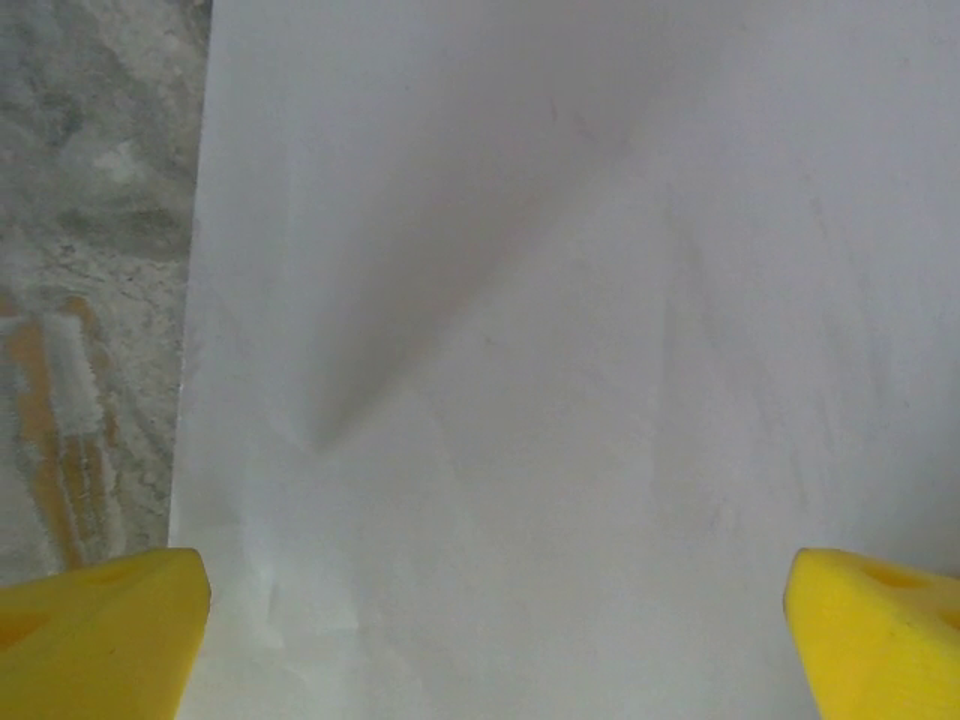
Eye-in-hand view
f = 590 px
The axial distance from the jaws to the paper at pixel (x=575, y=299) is 4.2 cm.
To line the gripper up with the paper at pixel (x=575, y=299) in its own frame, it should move 1.6 cm right and 3.2 cm up.
